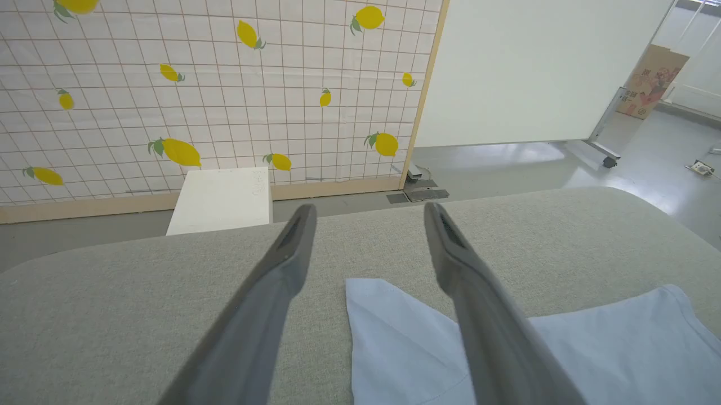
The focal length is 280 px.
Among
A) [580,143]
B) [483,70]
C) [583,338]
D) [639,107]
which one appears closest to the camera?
[583,338]

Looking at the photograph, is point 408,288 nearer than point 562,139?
Yes

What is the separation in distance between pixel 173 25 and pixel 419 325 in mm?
723

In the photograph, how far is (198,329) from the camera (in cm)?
25.0

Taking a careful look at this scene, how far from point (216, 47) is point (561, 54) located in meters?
1.246

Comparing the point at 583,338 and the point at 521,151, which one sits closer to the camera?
the point at 583,338

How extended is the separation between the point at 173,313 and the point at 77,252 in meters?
0.180

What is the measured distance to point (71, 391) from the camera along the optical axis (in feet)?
0.663

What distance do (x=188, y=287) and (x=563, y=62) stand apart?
57.22 inches

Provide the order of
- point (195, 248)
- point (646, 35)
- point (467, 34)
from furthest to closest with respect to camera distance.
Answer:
point (646, 35) > point (467, 34) > point (195, 248)

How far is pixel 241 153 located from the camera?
793 mm

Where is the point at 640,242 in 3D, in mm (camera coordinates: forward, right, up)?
(416, 444, -78)

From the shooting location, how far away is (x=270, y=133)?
77.7 centimetres

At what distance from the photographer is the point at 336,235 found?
367mm

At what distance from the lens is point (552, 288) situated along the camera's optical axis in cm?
32.3

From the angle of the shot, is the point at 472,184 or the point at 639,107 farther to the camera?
the point at 639,107

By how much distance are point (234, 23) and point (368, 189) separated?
24.94 inches

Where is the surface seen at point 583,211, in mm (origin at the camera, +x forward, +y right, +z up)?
(475, 395, -33)

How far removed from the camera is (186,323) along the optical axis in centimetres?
25.3

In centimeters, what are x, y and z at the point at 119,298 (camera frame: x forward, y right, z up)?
(26.9, -24.5, -10.8)

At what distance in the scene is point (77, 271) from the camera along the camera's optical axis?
29.4cm

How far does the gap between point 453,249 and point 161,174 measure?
2.981 feet

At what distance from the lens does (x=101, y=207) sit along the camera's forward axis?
0.788 m
